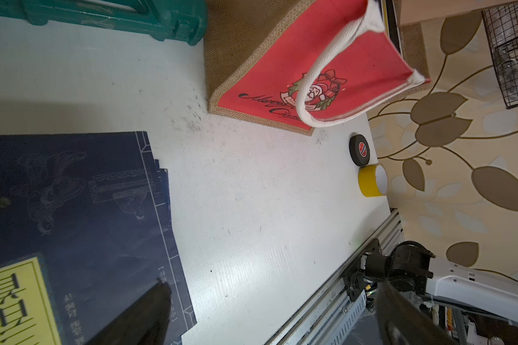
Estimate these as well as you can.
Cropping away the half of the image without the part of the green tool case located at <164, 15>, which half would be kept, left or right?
left
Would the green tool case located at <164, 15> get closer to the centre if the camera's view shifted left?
yes
